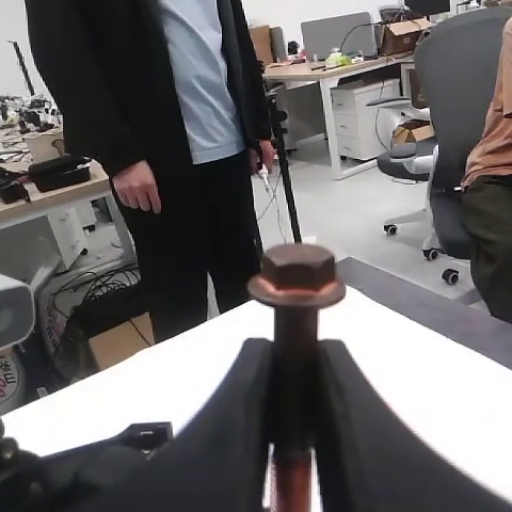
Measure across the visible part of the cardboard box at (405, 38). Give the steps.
Actual span ~ 18.7 cm
Edge pixels: (403, 21), (408, 51)
Span in pixels = sqrt((408 - 403)**2 + (51 - 21)**2) = 30 px
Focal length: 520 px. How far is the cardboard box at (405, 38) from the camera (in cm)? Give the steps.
Depth = focal length * actual span / span in pixels = 520 * 18.7 / 30 = 324.1 cm
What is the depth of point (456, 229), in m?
1.569
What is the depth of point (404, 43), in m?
3.375
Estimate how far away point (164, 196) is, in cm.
115.3
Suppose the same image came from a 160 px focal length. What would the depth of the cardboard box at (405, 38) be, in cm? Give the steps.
Depth = focal length * actual span / span in pixels = 160 * 18.7 / 30 = 99.7 cm
